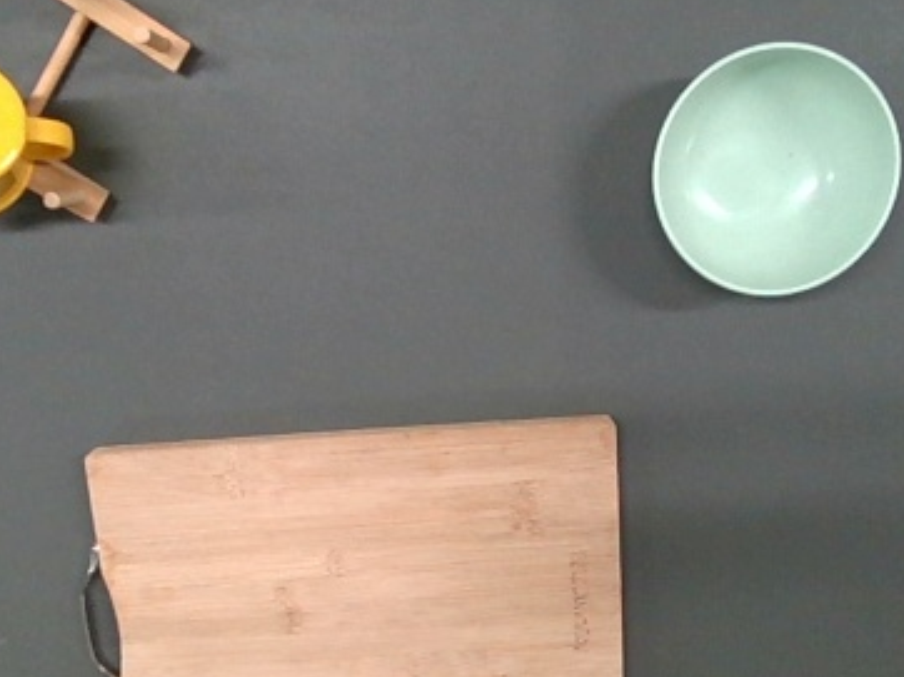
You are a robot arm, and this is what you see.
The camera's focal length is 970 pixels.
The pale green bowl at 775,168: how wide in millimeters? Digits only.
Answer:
131
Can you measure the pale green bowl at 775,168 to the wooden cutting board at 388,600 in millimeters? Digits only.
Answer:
354
